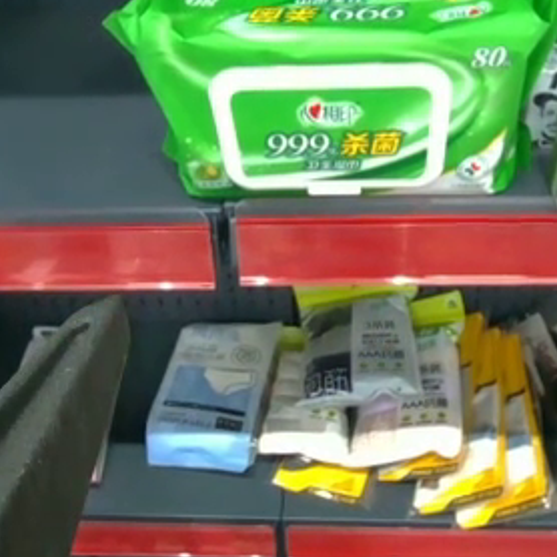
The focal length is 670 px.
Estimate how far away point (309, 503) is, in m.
0.73
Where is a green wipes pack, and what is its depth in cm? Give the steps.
Pixel: (339, 89)
Endpoints: (153, 90), (525, 90)
Size in the image = 525 - 153 = 372 px
Actual size ≈ 18.3 cm
Depth = focal length * actual size / size in the image = 670 * 18.3 / 372 = 33.0 cm
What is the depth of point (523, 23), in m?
0.30
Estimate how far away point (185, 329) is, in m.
0.83
